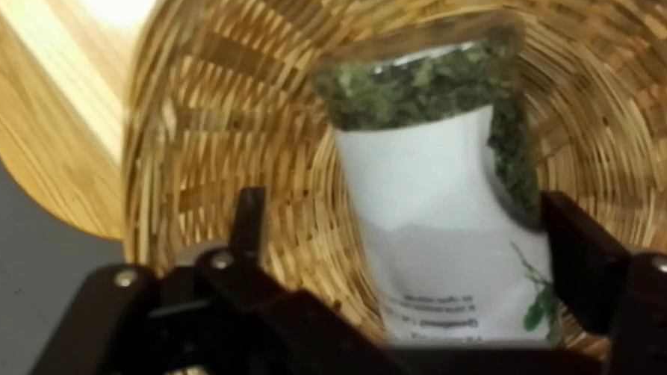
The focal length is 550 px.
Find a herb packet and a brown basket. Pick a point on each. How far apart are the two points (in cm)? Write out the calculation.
Herb packet: pixel (434, 176), depth ≈ 12.3 cm
Brown basket: pixel (240, 72), depth ≈ 14.2 cm
Difference in the image plane ≈ 5.3 cm
Depth difference = 14.2 - 12.3 = 1.9 cm
Total distance = √(difference in the image plane² + depth difference²) = √(5.3² + 1.9²) = 5.6 cm
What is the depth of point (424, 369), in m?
0.088
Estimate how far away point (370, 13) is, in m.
0.153
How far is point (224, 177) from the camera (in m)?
0.155
